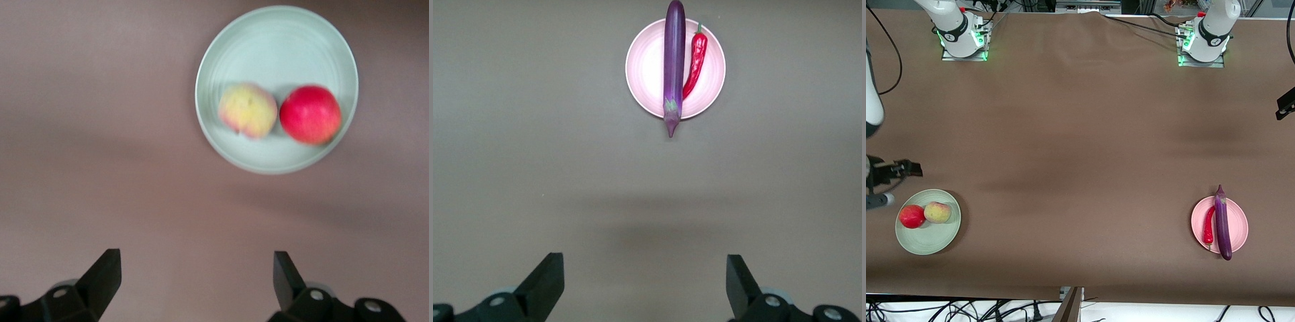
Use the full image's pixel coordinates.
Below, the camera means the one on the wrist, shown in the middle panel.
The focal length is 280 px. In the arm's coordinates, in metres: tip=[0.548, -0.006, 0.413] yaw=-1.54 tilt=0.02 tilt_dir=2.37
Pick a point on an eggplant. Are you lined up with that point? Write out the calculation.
Eggplant: pixel (675, 60)
Where the gripper would land: (662, 164)
Offset right in the image ≈ 0.029 m
Offset up in the image ≈ 0.198 m
Image right, in the arm's axes = (cos(yaw), sin(yaw)) = (cos(-1.54), sin(-1.54)) = (0.031, -1.000)
Image up, in the arm's axes = (-sin(yaw), cos(yaw)) = (1.000, 0.031)
Move = offset right · image right + offset up · image up = 0.029 · (0.031, -1.000) + 0.198 · (1.000, 0.031) = (0.199, -0.023) m
Goal = tip + move = (0.548, -0.006) + (0.199, -0.023) = (0.747, -0.029) m
Distance to move = √(0.199² + (-0.023)²) = 0.200 m
Lined up (within 0.02 m)? 0.200 ≥ 0.02, so no
